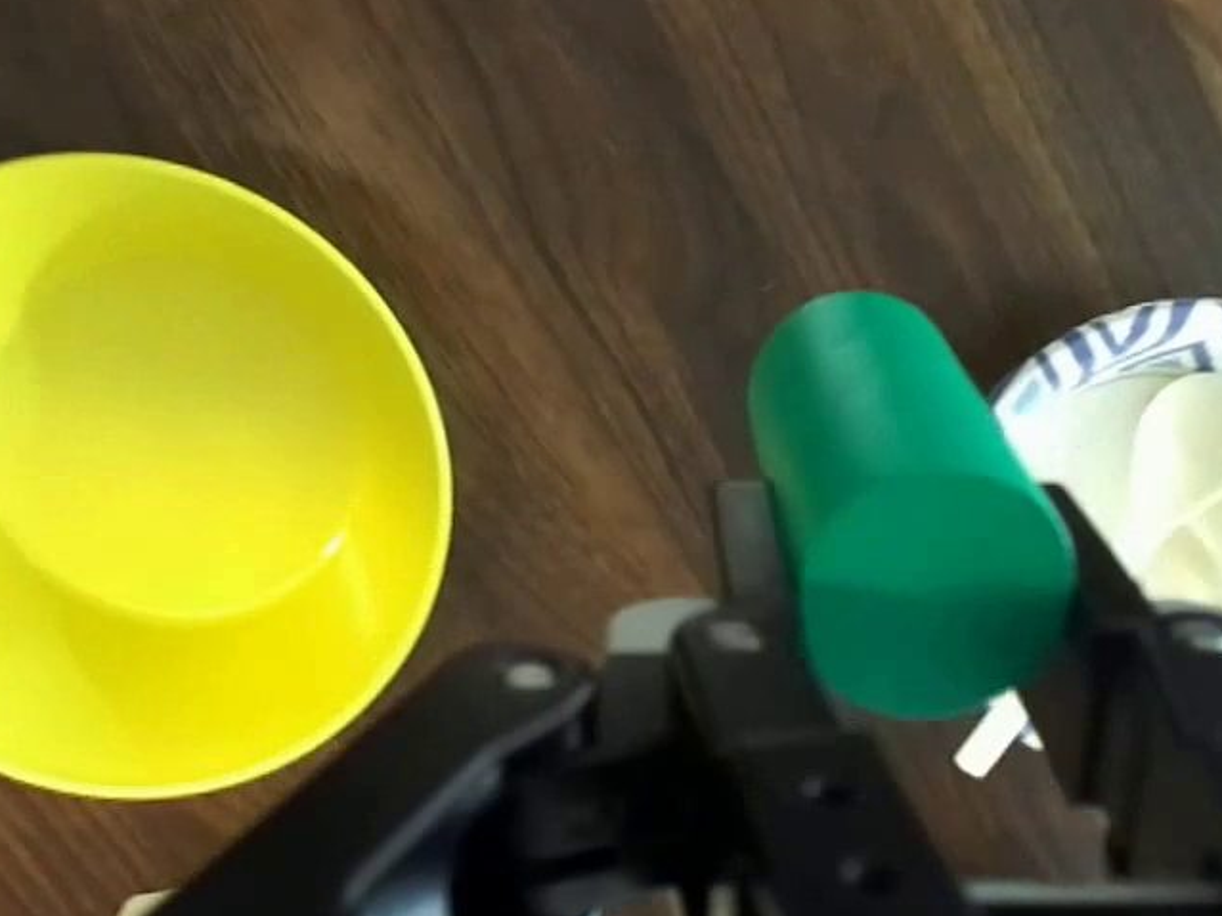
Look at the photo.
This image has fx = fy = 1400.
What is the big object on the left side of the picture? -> A yellow bowl.
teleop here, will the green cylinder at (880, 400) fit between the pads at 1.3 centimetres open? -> no
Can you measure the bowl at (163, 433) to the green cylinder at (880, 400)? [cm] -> 32.5 centimetres
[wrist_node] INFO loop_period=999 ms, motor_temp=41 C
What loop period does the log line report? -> The log line reports a loop period of 999 ms.
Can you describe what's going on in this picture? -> A black gripper is holding a green cylinder above a dark brown wood-grain surface. A yellow bowl sits on the left, and a white dish with a blue pattern is partly visible on the right.
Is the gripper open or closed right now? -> It is partly open, with its jaws closed around an object.
